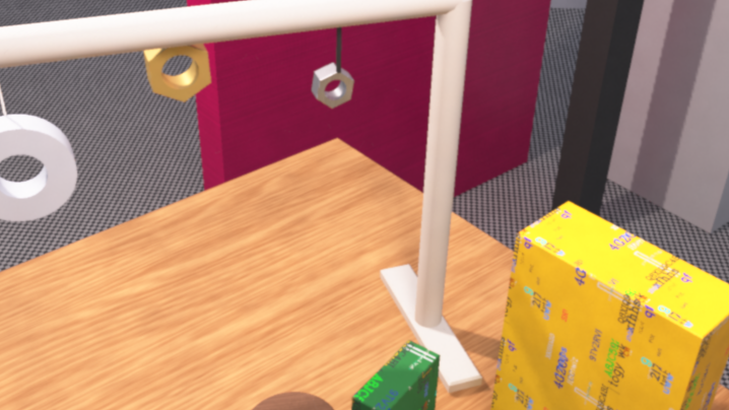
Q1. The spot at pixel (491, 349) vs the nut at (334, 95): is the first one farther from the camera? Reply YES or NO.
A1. YES

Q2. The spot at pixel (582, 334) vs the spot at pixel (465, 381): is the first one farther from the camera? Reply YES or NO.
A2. NO

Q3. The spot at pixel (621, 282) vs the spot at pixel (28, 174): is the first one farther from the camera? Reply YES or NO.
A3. NO

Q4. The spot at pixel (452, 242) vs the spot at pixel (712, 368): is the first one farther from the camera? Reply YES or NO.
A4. YES

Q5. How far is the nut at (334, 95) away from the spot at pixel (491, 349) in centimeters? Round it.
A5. 28 cm or so.

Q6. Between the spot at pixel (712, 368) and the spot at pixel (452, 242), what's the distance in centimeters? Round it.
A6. About 39 cm, straight-line.

